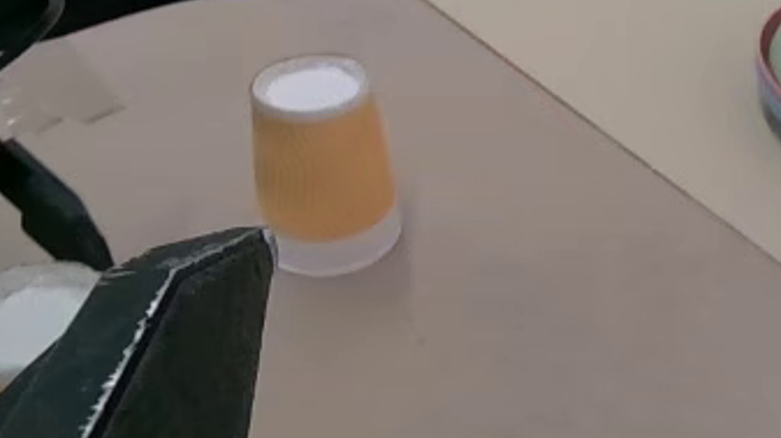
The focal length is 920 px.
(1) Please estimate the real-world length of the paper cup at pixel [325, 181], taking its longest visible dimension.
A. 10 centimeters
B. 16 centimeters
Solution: A.
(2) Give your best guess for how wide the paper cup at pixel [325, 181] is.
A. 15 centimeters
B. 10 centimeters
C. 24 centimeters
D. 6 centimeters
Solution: D.
